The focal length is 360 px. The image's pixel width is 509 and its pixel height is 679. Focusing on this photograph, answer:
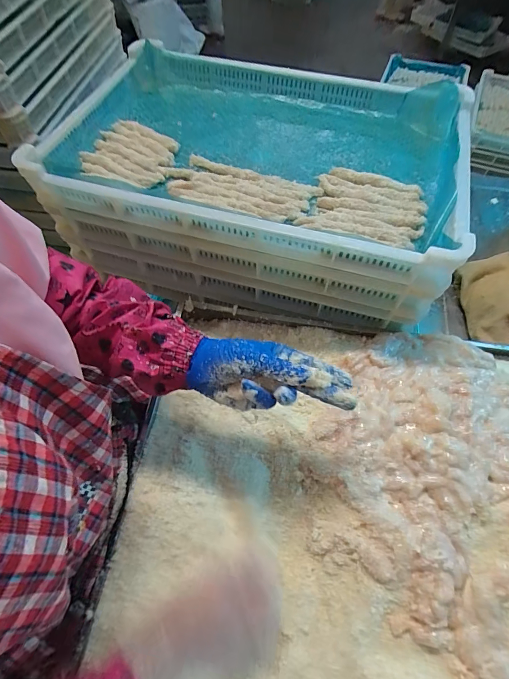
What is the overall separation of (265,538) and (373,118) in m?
0.667

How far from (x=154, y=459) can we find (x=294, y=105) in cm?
63.4

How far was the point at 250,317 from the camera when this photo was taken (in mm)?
550

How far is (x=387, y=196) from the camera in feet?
1.631

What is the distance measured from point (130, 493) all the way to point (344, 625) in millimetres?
258

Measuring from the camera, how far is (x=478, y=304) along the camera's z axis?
0.605 m

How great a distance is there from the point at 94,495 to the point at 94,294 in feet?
0.642

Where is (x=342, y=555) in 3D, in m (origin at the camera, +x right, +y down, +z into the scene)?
(0.093, 0.226, 0.378)

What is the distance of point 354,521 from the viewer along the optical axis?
1.268ft

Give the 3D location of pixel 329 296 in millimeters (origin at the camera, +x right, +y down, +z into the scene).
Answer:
(107, -62, 513)

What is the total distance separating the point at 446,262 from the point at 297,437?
0.873 feet

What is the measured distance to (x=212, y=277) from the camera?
1.813ft

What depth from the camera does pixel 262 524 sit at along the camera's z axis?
0.412m

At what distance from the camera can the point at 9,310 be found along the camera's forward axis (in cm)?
23.0

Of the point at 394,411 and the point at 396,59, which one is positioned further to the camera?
the point at 396,59

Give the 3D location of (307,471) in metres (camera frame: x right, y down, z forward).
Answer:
(0.063, 0.156, 0.425)

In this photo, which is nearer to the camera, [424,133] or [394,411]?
[394,411]

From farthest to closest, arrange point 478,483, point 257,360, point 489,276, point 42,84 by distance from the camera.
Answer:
point 42,84, point 489,276, point 478,483, point 257,360

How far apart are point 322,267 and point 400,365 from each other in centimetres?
16.4

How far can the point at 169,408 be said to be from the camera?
48.1cm

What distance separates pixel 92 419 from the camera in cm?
28.6

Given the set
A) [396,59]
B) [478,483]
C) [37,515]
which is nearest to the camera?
[37,515]

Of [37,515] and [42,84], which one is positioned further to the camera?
[42,84]
